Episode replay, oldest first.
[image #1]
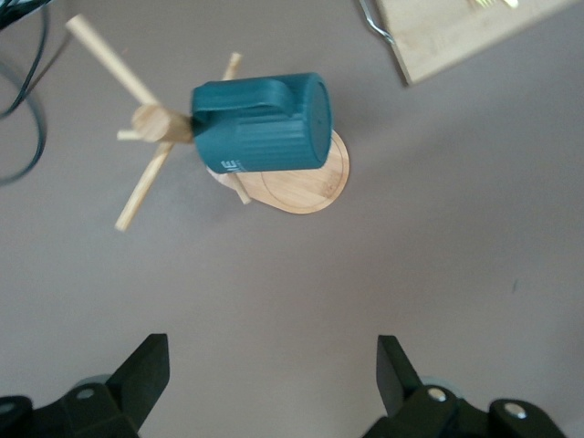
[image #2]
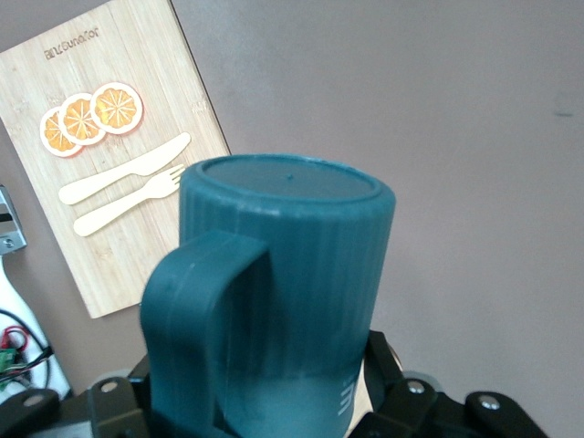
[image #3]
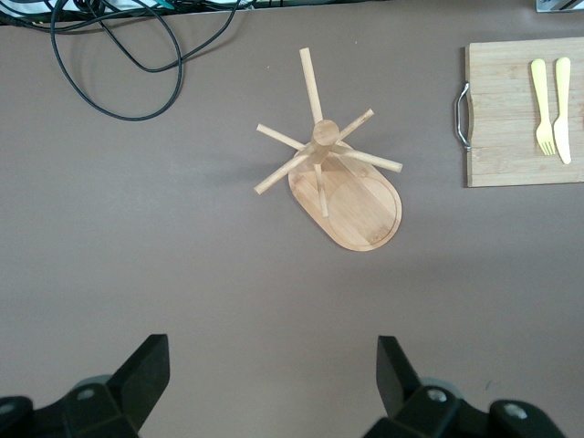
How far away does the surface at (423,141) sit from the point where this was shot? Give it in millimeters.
It's roughly 612 millimeters from the lens.
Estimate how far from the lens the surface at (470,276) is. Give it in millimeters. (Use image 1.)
562 millimeters or so.
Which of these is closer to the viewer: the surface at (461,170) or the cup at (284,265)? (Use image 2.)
The cup at (284,265), it seems.
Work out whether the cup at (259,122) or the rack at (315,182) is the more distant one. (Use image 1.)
The rack lies farther out.
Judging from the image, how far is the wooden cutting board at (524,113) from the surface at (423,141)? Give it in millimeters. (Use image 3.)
~169 millimeters
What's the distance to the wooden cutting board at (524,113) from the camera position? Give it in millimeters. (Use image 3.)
Approximately 590 millimeters.
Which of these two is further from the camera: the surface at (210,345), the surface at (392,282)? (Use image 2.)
The surface at (392,282) is further.
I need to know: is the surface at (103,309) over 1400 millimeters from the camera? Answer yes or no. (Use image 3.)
No.
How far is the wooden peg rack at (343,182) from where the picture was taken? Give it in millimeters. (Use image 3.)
Around 607 millimeters.
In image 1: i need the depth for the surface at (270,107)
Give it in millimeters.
It's about 259 millimeters away.
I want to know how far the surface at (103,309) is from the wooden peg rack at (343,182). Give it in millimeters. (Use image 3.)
Looks like 487 millimeters.
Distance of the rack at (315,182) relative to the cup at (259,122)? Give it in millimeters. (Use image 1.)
260 millimeters or so.
